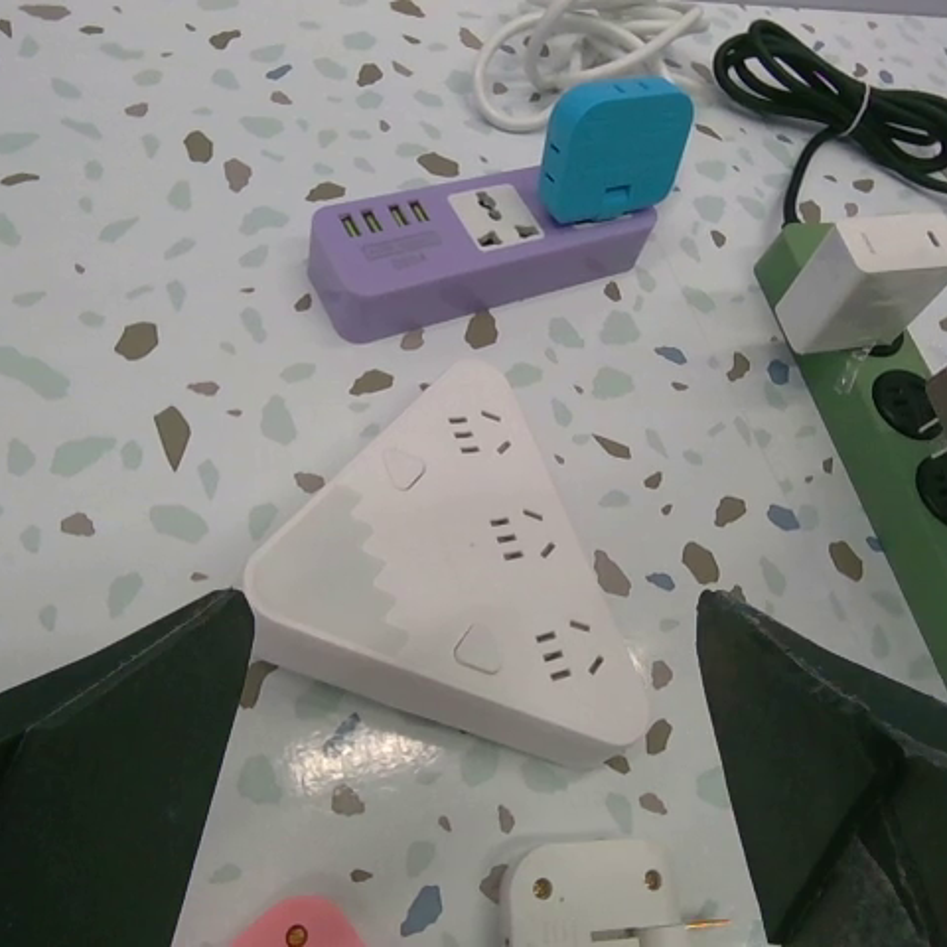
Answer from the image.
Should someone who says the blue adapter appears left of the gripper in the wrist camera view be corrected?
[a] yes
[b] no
[a] yes
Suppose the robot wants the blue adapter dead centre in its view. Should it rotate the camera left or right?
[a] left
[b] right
[b] right
